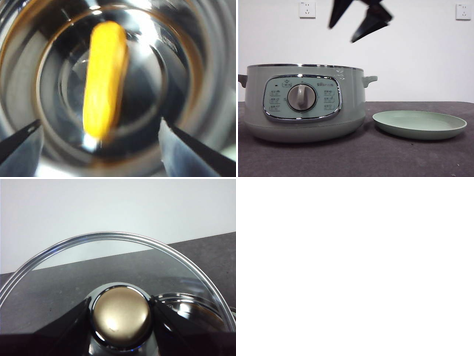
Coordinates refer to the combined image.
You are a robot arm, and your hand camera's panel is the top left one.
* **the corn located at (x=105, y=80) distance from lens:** 26.4 cm
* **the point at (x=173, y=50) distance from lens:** 30.4 cm
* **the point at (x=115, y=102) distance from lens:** 26.7 cm
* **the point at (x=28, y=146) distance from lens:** 10.6 cm
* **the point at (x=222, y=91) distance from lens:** 19.8 cm
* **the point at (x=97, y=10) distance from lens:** 30.7 cm
